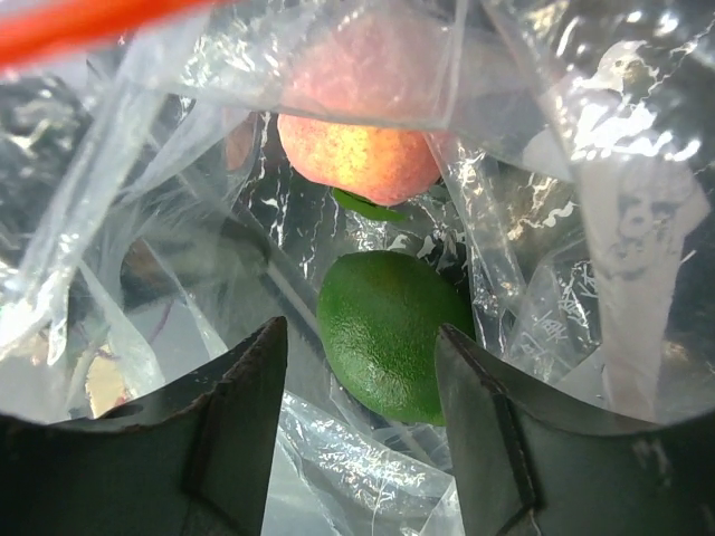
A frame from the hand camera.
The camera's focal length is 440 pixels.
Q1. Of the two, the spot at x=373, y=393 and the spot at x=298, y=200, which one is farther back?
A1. the spot at x=298, y=200

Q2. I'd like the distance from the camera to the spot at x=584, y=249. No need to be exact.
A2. 17 cm

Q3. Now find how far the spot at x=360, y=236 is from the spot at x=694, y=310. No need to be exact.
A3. 16 cm

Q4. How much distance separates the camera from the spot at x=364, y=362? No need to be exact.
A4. 19 cm

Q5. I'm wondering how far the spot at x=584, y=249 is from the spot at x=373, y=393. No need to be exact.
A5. 10 cm

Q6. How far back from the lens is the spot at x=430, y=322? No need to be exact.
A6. 19 cm

